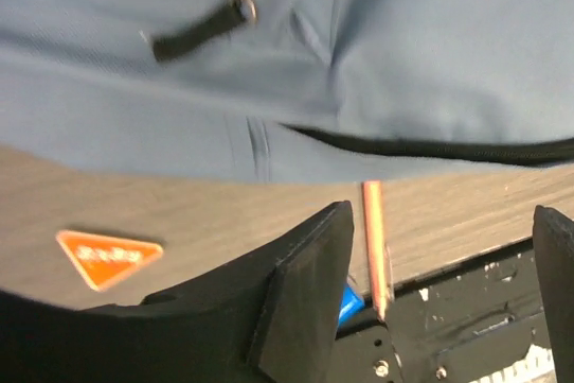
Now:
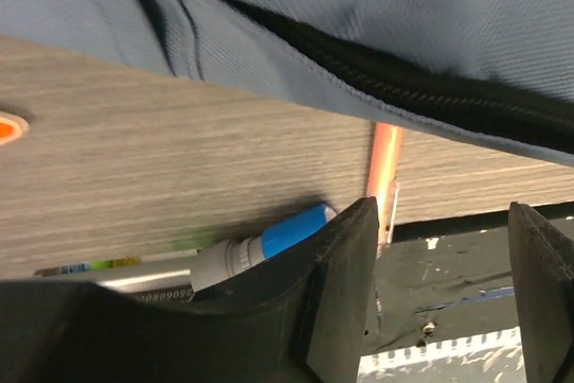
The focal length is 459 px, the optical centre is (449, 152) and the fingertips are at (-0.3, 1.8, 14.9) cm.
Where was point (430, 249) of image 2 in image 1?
[424, 300]
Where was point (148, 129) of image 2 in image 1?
[230, 238]
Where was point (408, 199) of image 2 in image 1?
[398, 260]
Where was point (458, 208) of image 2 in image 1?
[435, 261]
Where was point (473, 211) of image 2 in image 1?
[447, 262]
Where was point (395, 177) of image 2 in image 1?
[385, 242]
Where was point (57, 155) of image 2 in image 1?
[179, 266]
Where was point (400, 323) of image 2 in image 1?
[418, 372]
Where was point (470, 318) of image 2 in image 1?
[474, 360]
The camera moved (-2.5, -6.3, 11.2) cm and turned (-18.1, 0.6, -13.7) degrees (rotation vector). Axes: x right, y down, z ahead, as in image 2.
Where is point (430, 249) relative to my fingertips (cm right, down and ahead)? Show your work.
Match in image 1: (424, 300)
Lens distortion: small
Without the rotation = (424, 300) rotated by (18.1, -0.6, 13.7) degrees = (405, 141)
Parallax in y = 141 - 249 = -108 px
Pixels from centre = 141 - 152 = -11 px
Depth = (focal length × move down - pixels from centre × move ahead) / parallax = (459 × (-6.3) - (-11) × 11.2) / (-108) = (-2891.7 - (-123.2)) / (-108) = -2768.5 / (-108) = 25.6 cm
Right of the camera = (x - centre x) × depth / focal length = (430 - 449) × 25.6 / 459 = -1.1 cm
Down from the camera = (y - centre y) × depth / focal length = (249 - 152) × 25.6 / 459 = 5.4 cm
Offset = (right, down, depth) - fingertips = (-1.1, 5.4, 25.6) - (-0.3, 1.8, 14.9) = (-0.8, 3.6, 10.7) cm
If I closed now, would that point be between the fingertips? no
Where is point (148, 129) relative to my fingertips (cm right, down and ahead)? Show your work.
Match in image 1: (230, 238)
Lens distortion: small
Without the rotation = (230, 238) rotated by (18.1, -0.6, 13.7) degrees = (225, 37)
Parallax in y = 37 - 129 = -92 px
Pixels from centre = 37 - 152 = -115 px
Depth = (focal length × move down - pixels from centre × move ahead) / parallax = (459 × (-6.3) - (-115) × 11.2) / (-92) = (-2891.7 - (-1288)) / (-92) = -1603.7 / (-92) = 17.4 cm
Right of the camera = (x - centre x) × depth / focal length = (148 - 449) × 17.4 / 459 = -11.4 cm
Down from the camera = (y - centre y) × depth / focal length = (129 - 152) × 17.4 / 459 = -0.9 cm
Offset = (right, down, depth) - fingertips = (-11.4, -0.9, 17.4) - (-0.3, 1.8, 14.9) = (-11.1, -2.7, 2.5) cm
If I closed now, would that point be between the fingertips? no
